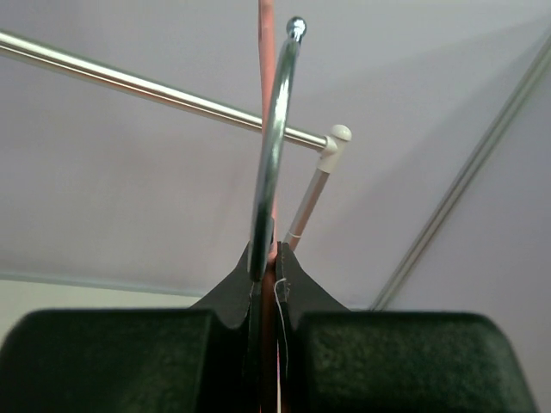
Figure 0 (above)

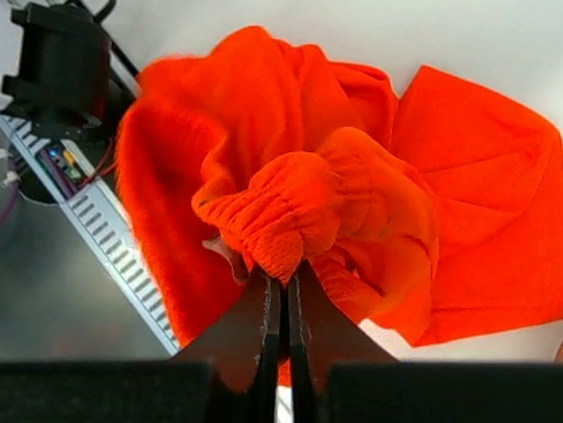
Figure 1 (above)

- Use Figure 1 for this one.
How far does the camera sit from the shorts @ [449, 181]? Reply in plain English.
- Roughly 44.3cm from the viewpoint.
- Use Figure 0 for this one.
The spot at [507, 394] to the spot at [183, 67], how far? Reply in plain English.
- They're about 62.3cm apart.
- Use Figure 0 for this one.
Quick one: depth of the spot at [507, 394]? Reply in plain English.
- Estimated at 3.0cm.
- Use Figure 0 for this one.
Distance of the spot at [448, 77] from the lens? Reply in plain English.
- Depth: 74.2cm.
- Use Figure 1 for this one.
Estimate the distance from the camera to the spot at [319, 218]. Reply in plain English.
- About 14.4cm.
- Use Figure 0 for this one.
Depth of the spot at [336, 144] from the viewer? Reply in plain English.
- 43.7cm or so.
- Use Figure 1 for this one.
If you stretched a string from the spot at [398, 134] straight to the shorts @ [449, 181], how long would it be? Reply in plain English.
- Roughly 6.0cm.
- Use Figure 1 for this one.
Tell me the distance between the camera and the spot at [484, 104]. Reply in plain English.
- Estimated at 45.3cm.
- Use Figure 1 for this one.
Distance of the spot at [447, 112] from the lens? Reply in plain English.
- About 45.5cm from the camera.
